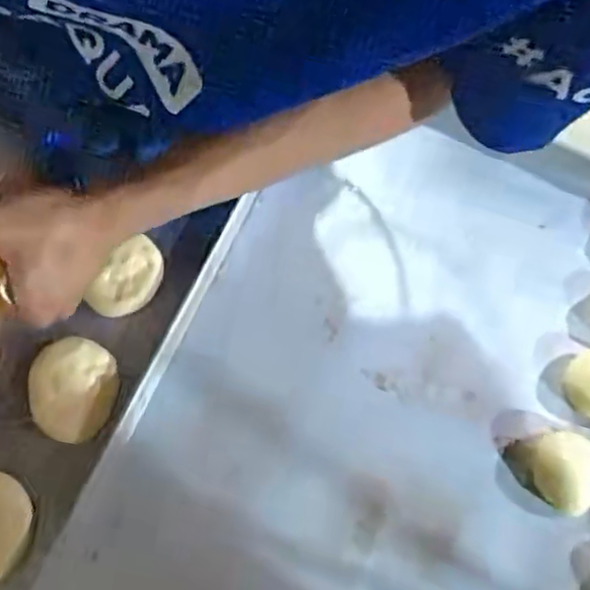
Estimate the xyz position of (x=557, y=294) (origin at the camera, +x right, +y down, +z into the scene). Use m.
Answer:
(0.216, 0.001, 0.594)

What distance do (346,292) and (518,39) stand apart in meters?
0.278

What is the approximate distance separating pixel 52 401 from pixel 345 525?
9.65 inches

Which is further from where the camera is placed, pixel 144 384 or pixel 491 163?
pixel 491 163

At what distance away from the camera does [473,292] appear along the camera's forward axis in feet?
1.911

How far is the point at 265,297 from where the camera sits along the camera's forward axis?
552mm

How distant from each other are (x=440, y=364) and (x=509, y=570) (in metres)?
0.161

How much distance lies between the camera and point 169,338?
0.509 meters

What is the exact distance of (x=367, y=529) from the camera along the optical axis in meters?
0.512

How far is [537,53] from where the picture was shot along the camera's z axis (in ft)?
1.030

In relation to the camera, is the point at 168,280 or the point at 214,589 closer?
the point at 214,589

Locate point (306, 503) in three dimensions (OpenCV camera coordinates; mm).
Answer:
(6, 161, 510)

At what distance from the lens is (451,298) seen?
22.68 inches

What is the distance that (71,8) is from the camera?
316 millimetres

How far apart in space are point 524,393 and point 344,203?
0.705 feet

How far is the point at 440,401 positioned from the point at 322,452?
10.5 centimetres

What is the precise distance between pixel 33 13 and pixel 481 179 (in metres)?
0.390

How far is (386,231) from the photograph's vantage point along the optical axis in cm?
58.3

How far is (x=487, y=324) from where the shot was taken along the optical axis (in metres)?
0.580

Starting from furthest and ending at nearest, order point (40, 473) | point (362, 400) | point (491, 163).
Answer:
point (491, 163) > point (362, 400) > point (40, 473)

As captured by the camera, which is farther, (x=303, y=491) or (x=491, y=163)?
(x=491, y=163)

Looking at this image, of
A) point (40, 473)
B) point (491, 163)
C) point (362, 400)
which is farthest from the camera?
point (491, 163)

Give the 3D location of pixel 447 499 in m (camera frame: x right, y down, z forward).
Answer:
(0.114, 0.159, 0.528)
